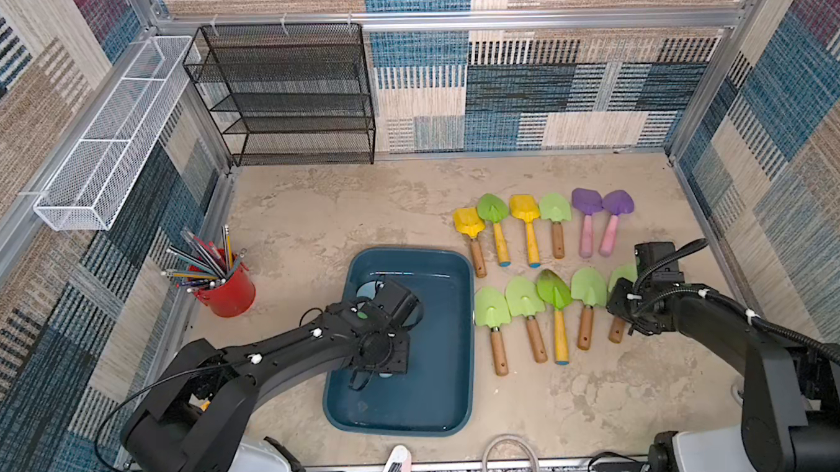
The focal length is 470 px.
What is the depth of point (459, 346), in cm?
89.7
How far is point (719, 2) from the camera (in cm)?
95.9
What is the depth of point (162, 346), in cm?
96.8
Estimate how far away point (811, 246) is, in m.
0.830
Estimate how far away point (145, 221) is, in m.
0.927
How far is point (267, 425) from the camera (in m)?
0.824
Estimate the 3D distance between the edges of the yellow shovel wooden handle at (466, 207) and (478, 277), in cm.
17.6
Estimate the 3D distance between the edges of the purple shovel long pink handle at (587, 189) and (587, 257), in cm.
19.0
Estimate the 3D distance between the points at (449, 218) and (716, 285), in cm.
59.4
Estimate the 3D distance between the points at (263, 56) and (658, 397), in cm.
105.1
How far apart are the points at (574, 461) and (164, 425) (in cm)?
65.4
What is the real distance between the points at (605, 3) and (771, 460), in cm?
82.7
